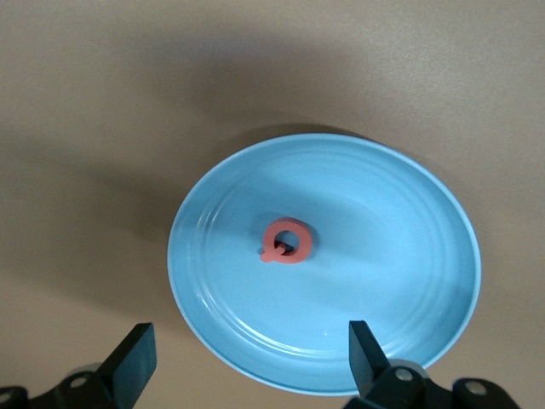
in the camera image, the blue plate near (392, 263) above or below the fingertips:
Above.
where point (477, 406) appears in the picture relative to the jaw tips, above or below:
Below.
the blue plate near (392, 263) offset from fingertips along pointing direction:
0.06 meters.
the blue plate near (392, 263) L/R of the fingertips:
Right.
